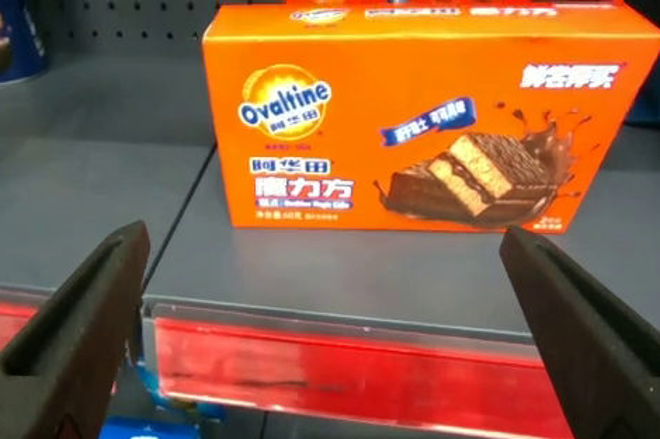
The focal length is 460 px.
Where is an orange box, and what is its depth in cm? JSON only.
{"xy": [420, 117], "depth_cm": 22.6}
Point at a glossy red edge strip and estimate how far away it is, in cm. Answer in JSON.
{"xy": [386, 383], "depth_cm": 22.8}
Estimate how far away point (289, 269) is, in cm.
25.6
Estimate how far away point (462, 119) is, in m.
0.225
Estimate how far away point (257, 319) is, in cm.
23.3
